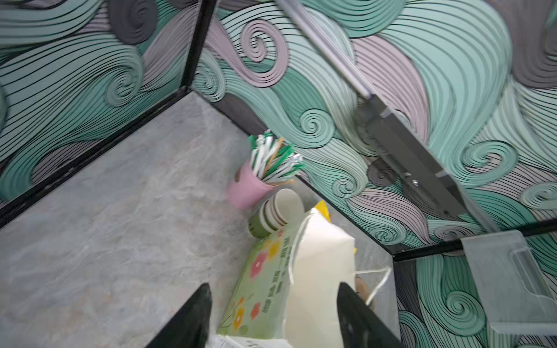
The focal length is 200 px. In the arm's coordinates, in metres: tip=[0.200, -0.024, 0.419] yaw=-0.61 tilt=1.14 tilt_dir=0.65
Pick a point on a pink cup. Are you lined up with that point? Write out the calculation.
Pink cup: pixel (246, 190)
Going straight down, the gripper lands at: (159, 308)
Offset right in the picture ~ 0.127 m
Offset up in the picture ~ 0.247 m
Picture right, in the arm's axes = (cos(yaw), sin(yaw)) = (cos(-0.61), sin(-0.61)) = (0.820, -0.573)
Picture up, in the arm's axes = (-sin(yaw), cos(yaw)) = (0.573, 0.820)
Move = offset right * picture right + offset up * picture up = 0.127 * (0.820, -0.573) + 0.247 * (0.573, 0.820) = (0.246, 0.130) m
Target = tip + move = (0.200, -0.024) + (0.246, 0.130) = (0.446, 0.106) m
Length of the move = sqrt(0.246**2 + 0.130**2) = 0.278 m
Lined up (within 0.02 m)? 0.278 >= 0.02, so no
